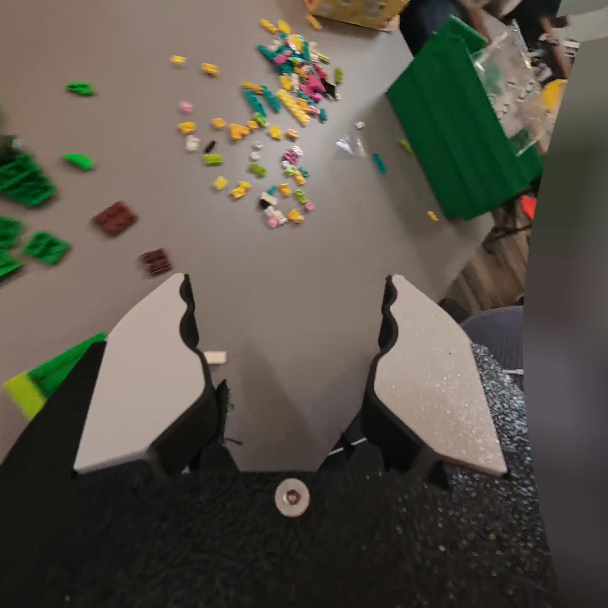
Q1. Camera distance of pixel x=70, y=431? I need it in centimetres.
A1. 6.1 cm

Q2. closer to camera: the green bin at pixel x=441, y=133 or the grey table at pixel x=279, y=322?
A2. the grey table

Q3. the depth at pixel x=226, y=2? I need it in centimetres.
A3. 32.5 cm

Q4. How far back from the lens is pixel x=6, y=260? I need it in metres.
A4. 0.155 m

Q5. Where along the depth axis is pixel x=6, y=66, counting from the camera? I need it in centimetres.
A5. 17.7 cm

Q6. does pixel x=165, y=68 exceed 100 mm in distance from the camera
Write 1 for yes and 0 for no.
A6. 1

